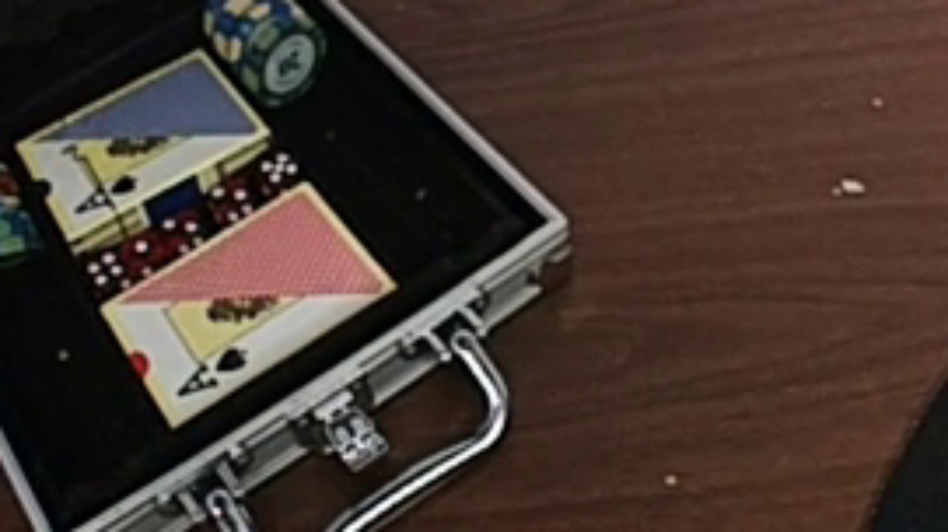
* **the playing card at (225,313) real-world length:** 0.09 m
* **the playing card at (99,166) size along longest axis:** 0.09 m
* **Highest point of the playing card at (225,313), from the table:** 0.03 m
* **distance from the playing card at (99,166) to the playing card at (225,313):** 0.09 m
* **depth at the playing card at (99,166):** 0.45 m
